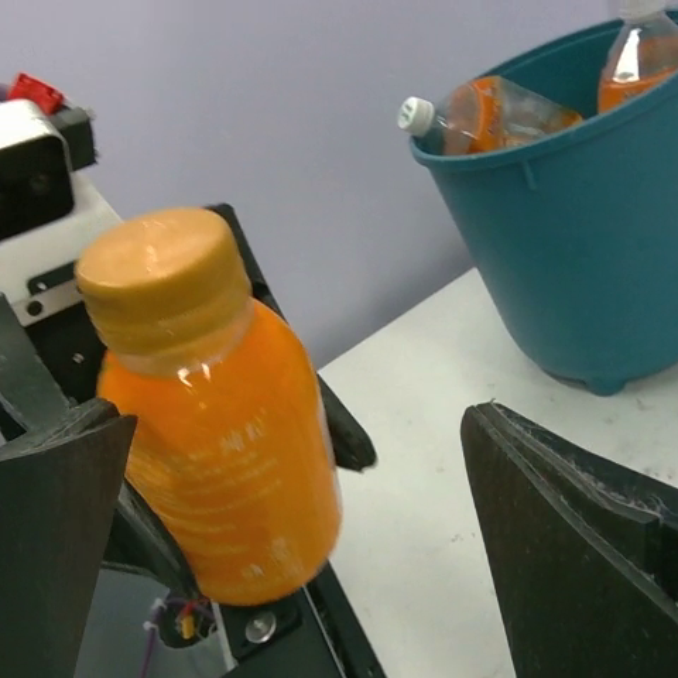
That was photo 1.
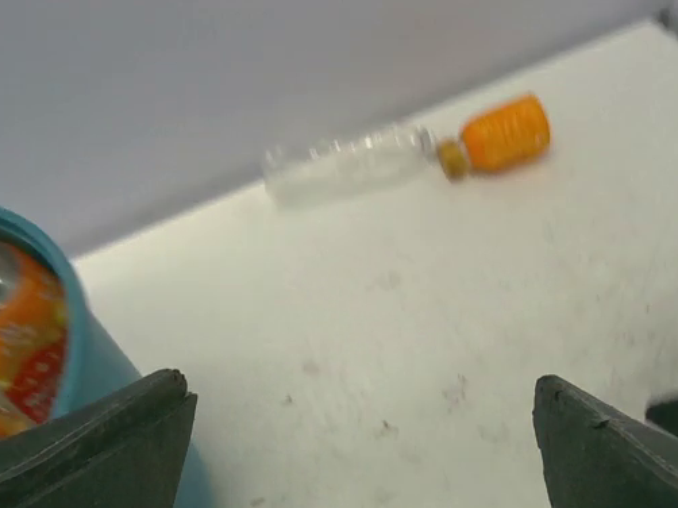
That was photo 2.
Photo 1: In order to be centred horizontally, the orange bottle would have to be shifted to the right.
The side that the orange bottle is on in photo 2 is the right.
